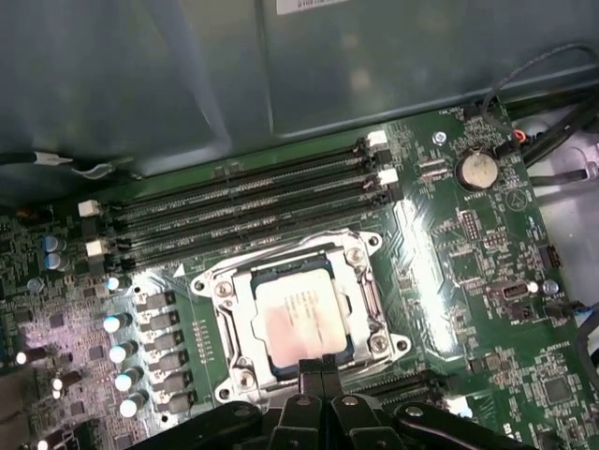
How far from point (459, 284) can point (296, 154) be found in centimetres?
11.2

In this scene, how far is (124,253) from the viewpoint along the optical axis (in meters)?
0.190

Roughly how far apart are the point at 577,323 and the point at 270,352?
164mm

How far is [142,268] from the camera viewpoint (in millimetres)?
192

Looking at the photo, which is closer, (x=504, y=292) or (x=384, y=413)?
(x=384, y=413)

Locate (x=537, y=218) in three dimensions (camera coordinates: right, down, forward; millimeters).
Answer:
(133, -6, 204)

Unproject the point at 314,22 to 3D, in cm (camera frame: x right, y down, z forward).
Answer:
(0.5, -6.1, 11.0)

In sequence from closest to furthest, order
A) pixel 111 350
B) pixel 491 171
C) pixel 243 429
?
pixel 243 429 < pixel 111 350 < pixel 491 171

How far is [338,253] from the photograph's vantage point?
192 mm

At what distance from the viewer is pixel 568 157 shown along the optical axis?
0.227 m

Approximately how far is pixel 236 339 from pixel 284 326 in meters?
0.025

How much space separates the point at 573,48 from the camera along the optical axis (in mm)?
171

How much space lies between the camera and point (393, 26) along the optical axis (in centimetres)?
12.3

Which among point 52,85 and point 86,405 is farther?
point 86,405

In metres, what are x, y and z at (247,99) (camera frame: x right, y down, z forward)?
(-0.020, -0.052, 0.149)

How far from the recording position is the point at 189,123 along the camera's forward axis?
0.159 metres

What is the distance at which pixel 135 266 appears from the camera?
18.9 centimetres

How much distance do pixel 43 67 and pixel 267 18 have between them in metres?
0.065

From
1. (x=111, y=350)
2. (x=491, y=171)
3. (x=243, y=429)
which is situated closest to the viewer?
(x=243, y=429)

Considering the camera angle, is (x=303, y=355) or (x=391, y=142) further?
(x=391, y=142)

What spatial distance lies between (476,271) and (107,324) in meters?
0.192

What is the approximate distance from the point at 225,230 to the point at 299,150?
0.058 m

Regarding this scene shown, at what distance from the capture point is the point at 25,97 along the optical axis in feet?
0.377
